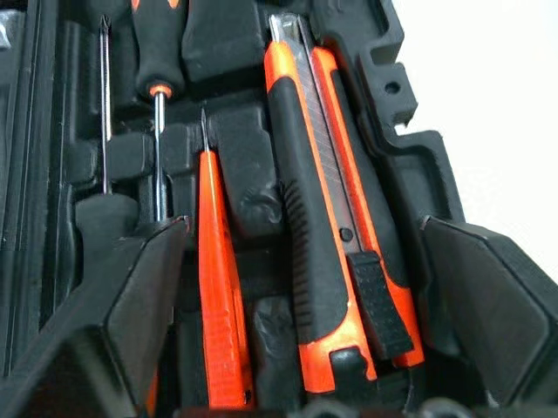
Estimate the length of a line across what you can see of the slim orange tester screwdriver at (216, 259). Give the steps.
Real span ≈ 1.3 cm
Edges: (198, 262), (235, 258)
Span in the image = √((235 - 198)² + (262 - 258)²) = 37 px
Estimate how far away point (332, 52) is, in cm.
13.6
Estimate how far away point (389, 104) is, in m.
0.115
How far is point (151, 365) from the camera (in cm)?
7.2
